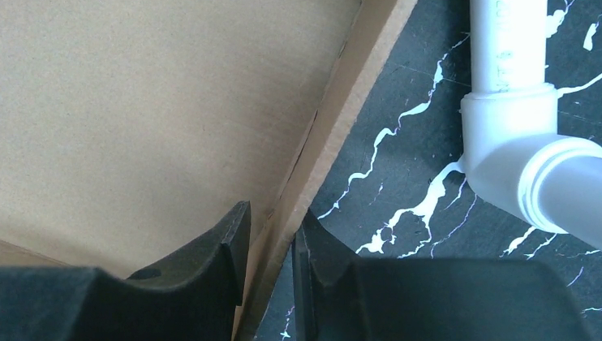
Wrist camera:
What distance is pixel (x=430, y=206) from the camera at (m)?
0.17 metres

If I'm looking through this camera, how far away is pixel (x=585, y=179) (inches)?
4 inches

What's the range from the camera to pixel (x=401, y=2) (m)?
0.09 metres

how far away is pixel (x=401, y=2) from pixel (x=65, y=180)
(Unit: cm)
16 centimetres

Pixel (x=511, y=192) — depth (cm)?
13 centimetres

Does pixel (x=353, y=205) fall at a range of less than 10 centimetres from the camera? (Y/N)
N

